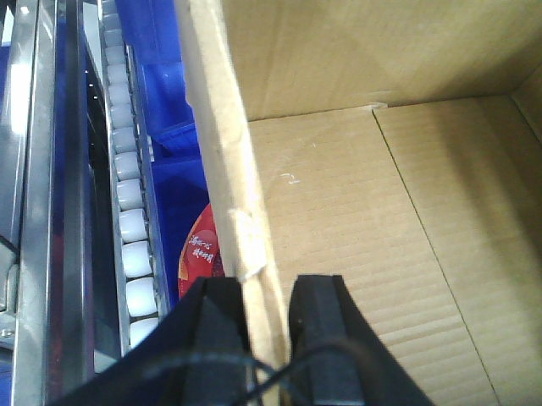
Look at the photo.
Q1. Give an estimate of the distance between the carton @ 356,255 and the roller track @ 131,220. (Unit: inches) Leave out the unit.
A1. 9.3

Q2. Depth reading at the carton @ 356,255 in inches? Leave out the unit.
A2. 12.3

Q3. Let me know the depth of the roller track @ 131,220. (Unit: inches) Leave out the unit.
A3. 16.9

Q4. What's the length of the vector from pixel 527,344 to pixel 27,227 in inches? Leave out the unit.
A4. 16.9

